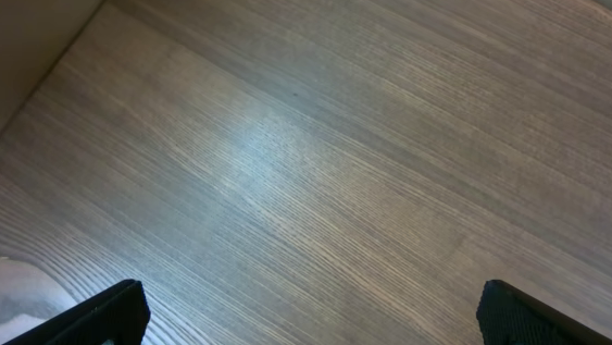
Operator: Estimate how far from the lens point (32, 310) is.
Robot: Around 36.3 cm.
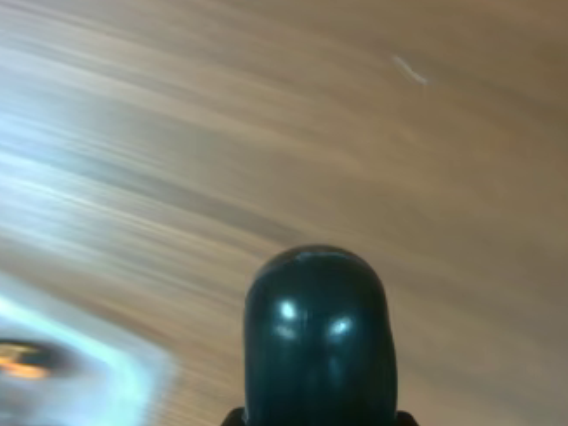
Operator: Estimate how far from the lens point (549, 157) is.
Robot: Around 33.3 cm.
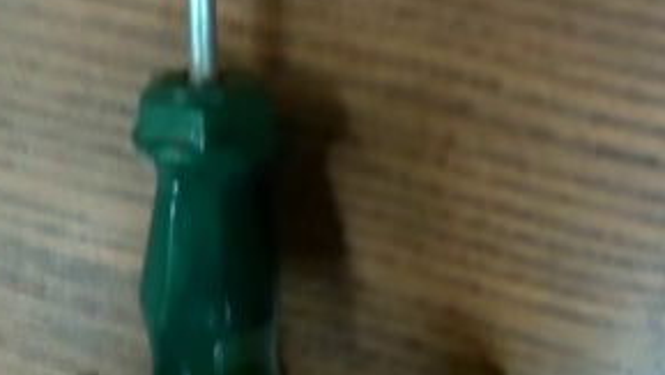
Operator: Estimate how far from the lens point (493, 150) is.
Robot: Around 8.4 cm.
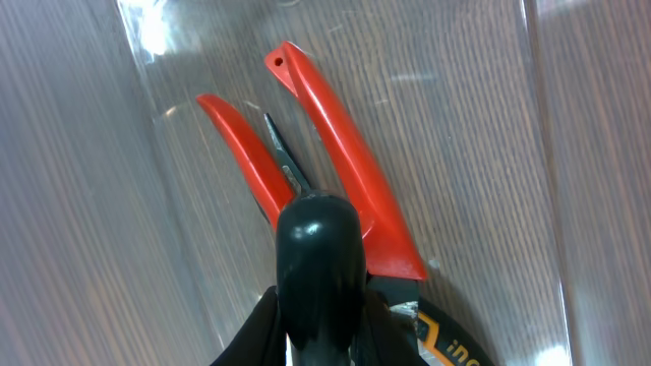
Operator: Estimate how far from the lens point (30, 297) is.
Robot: Around 19.4 cm.
